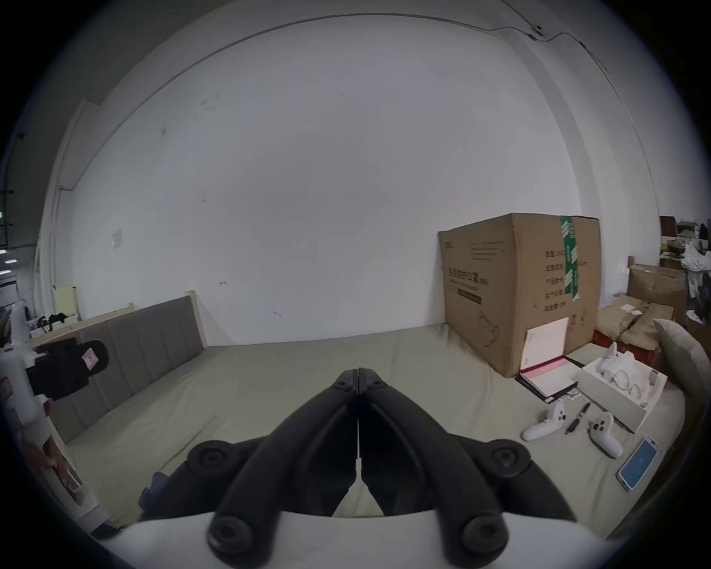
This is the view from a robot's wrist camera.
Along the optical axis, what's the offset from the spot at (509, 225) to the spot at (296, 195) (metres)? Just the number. 0.574
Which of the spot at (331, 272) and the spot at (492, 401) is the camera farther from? spot at (331, 272)
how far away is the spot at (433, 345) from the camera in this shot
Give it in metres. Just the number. 0.847
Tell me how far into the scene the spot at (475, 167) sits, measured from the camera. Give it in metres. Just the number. 0.977
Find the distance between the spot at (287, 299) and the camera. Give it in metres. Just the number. 1.108
